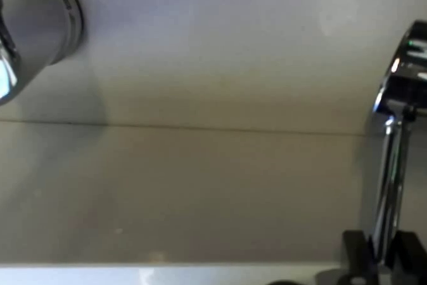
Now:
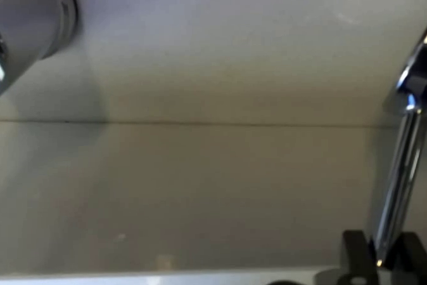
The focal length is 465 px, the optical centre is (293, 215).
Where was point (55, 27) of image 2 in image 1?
[62, 36]
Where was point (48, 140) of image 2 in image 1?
[52, 140]
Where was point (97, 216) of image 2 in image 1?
[97, 211]
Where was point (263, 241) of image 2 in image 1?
[249, 238]
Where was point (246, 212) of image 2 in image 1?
[234, 211]
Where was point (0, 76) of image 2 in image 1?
[13, 82]
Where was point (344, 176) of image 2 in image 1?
[327, 180]
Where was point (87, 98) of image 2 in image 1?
[89, 102]
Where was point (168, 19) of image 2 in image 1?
[167, 31]
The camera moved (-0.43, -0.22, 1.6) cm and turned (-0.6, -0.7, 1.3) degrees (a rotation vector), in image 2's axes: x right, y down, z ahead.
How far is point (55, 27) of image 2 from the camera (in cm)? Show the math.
In image 1: (62, 36)
Lens distortion: small
Without the rotation = (62, 36) rotated by (0.6, 0.7, -1.3) degrees = (64, 37)
Shift in y = 37 − 27 = 10 px
Pixels from centre = 37 − 215 = -178 px
Depth = (focal length × move down − pixels from centre × move ahead) / shift = (465 × (-0.22) − (-178) × 1.6) / 10 = (-102.3 − (-284.8)) / 10 = 182.5 / 10 = 18.2 cm
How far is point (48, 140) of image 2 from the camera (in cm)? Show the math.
In image 1: (52, 140)
Lens distortion: small
Without the rotation = (52, 140) rotated by (0.6, 0.7, -1.3) degrees = (57, 141)
Shift in x = 57 − 48 = 9 px, too small to triangulate
Depth by eye ≈ 21.6 cm
